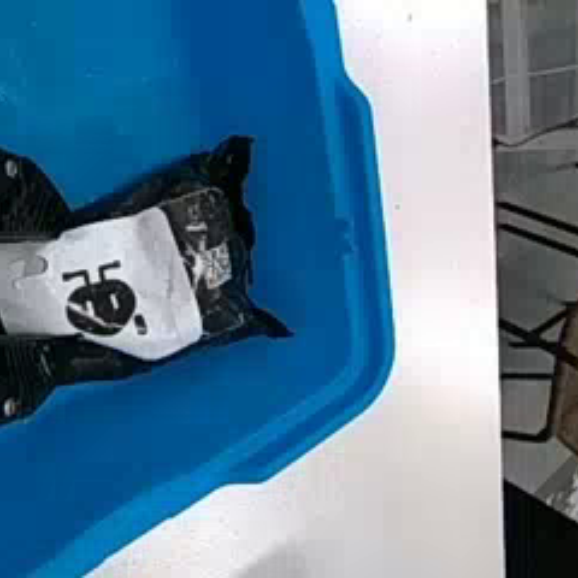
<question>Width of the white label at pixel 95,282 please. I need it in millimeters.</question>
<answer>Around 40 millimeters.</answer>
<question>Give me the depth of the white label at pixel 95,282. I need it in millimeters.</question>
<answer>Around 171 millimeters.</answer>
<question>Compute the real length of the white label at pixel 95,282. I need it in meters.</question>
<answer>Around 0.064 meters.</answer>
